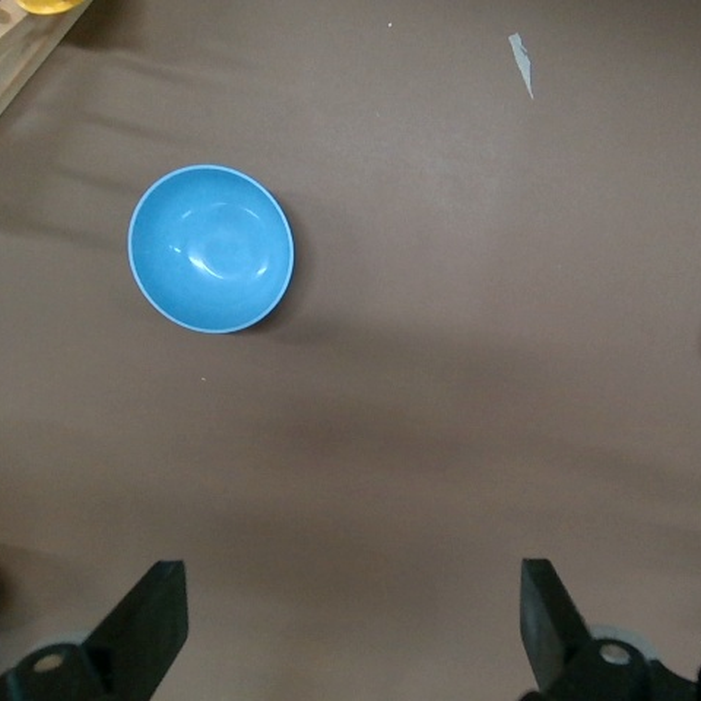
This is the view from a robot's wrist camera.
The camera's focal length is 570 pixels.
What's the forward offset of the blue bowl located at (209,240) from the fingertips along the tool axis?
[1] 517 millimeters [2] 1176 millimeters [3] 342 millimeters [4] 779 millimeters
[3]
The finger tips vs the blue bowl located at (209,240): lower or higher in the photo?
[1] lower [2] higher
[1]
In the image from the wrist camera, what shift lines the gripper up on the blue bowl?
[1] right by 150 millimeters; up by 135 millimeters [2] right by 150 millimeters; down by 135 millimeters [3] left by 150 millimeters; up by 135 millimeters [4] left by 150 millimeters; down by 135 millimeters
[3]
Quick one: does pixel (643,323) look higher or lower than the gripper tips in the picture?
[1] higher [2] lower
[1]
